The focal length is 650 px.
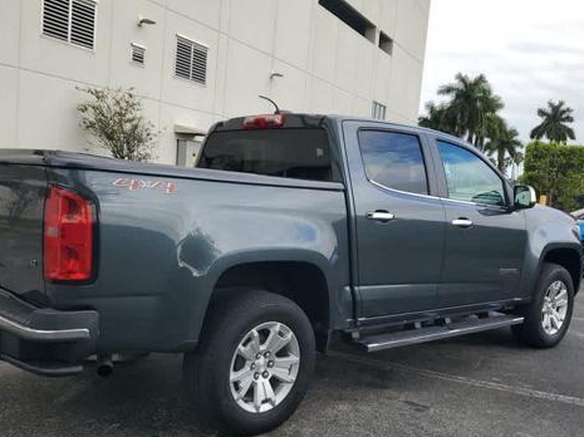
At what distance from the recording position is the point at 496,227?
17.6 feet

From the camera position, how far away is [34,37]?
16233mm

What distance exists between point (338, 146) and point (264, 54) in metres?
22.3

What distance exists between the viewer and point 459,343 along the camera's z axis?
251 inches

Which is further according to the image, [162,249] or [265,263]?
[265,263]

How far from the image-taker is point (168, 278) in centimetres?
319

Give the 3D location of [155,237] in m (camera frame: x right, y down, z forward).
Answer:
(-0.66, 0.09, 3.12)

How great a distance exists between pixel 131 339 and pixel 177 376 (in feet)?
5.40

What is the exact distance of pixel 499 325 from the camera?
5377 mm

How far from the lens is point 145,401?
411 cm

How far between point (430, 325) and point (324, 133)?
70.2 inches

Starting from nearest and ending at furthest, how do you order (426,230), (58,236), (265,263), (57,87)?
(58,236) → (265,263) → (426,230) → (57,87)

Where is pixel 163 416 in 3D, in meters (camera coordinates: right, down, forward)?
(-0.78, 1.20, 3.87)

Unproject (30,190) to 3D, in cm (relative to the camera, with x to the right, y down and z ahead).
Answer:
(-125, -14, 308)

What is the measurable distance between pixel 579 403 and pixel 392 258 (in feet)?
5.75

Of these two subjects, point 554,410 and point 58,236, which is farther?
point 554,410

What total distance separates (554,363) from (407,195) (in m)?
2.39

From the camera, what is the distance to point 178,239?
319 centimetres

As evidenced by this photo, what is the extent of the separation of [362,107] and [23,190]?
1278 inches

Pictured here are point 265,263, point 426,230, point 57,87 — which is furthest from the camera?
point 57,87

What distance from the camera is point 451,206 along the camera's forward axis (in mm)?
4901

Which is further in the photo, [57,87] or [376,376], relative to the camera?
[57,87]

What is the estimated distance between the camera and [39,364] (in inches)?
117
